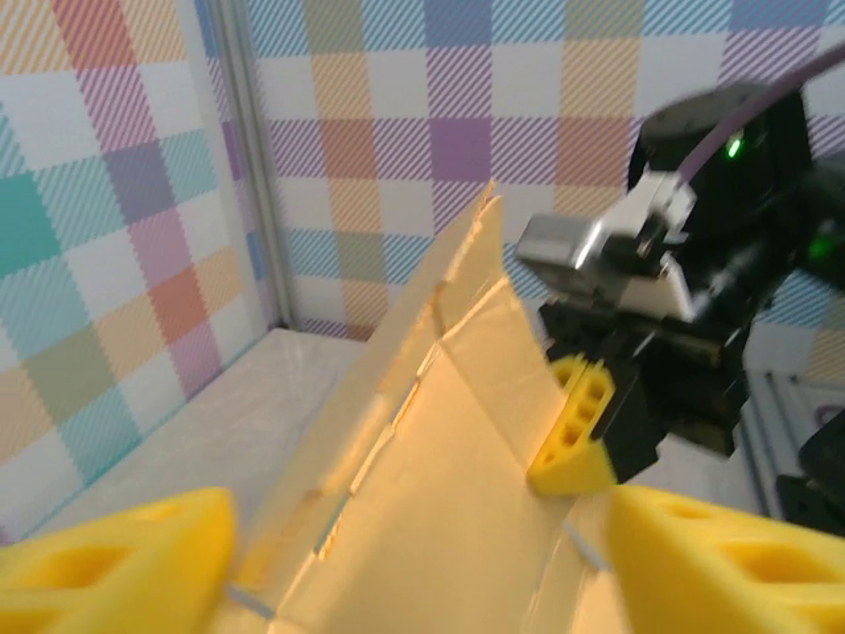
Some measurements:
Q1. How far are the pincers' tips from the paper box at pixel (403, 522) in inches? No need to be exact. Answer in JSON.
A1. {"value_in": 3}

